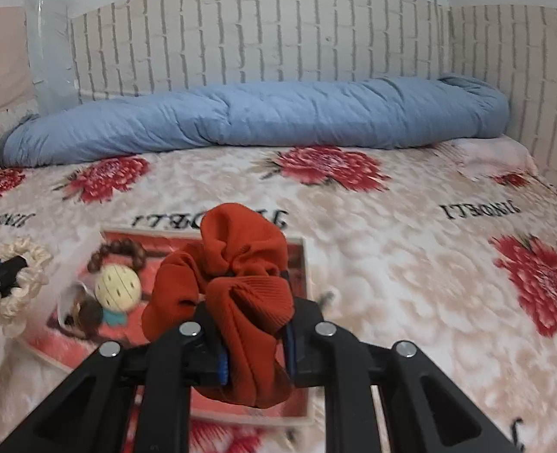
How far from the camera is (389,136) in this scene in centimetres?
69.6

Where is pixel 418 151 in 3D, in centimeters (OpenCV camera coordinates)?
(44.3, -22.6, 72.7)

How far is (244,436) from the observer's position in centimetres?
17.9

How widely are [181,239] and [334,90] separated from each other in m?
0.676

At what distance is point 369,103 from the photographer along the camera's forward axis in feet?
2.292

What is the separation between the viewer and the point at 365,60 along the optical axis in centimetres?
95.8

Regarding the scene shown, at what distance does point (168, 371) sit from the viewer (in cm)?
6.0

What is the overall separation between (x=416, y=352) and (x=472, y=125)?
0.880 metres

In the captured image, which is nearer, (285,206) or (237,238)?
(237,238)

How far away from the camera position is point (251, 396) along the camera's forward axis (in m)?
0.081

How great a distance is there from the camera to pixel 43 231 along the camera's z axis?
384mm

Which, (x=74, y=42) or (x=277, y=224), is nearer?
(x=277, y=224)

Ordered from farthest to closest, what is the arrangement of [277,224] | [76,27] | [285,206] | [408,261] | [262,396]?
[76,27], [285,206], [277,224], [408,261], [262,396]

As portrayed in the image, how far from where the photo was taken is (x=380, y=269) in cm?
33.9

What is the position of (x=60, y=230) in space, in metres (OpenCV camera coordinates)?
(-0.422, 0.016, 0.390)

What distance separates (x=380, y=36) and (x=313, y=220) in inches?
39.91

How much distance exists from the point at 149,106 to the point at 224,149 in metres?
0.295

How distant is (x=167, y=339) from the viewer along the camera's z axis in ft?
0.240

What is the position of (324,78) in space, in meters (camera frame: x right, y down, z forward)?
(0.210, -0.629, 1.003)

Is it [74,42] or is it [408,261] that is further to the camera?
[74,42]

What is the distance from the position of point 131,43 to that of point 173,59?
22.9 cm

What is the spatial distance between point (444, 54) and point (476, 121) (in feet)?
2.016

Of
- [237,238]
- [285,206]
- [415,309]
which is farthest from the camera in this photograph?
[285,206]
